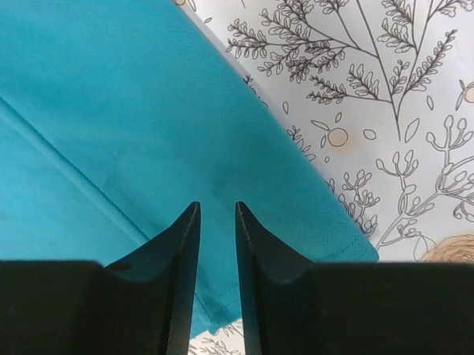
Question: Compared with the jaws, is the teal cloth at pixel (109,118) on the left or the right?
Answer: left

